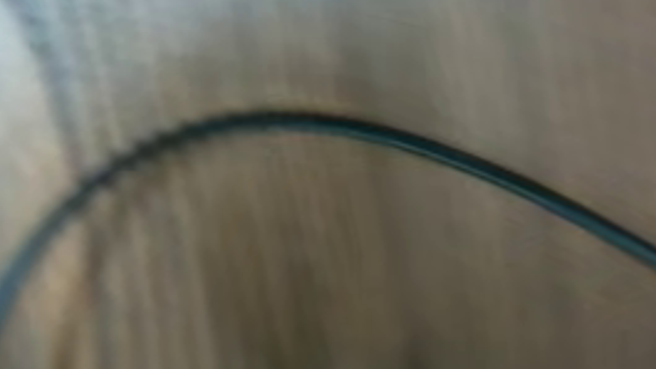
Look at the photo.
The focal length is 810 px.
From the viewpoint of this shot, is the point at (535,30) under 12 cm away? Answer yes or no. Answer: No.
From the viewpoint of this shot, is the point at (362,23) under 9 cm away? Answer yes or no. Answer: No.
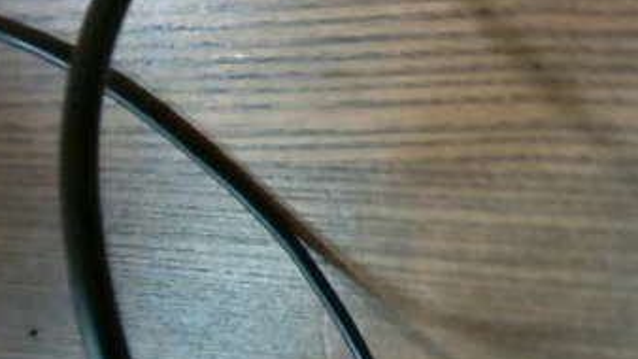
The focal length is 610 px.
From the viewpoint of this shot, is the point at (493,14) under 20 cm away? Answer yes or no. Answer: Yes.
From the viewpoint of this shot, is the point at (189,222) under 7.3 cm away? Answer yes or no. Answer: No.
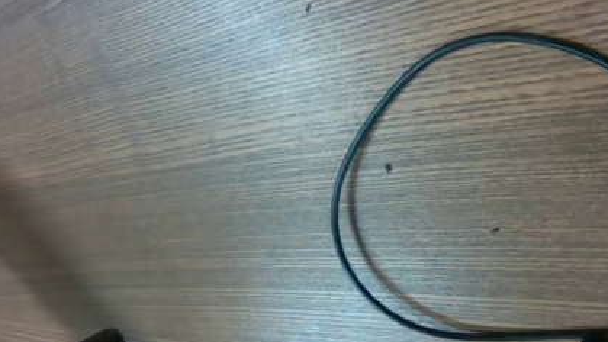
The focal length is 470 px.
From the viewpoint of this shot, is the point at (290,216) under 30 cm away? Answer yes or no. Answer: Yes.
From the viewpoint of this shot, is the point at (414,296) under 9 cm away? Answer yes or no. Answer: No.
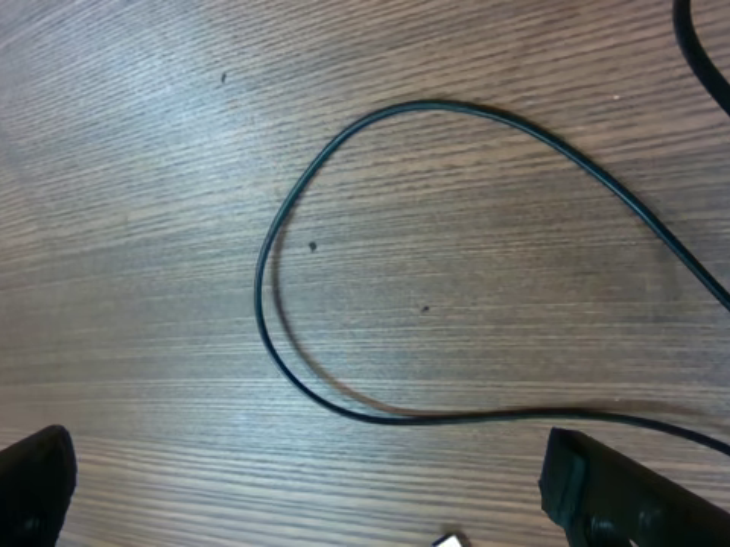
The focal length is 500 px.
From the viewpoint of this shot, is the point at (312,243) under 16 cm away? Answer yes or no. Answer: No.
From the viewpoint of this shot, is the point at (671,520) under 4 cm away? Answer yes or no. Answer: No.
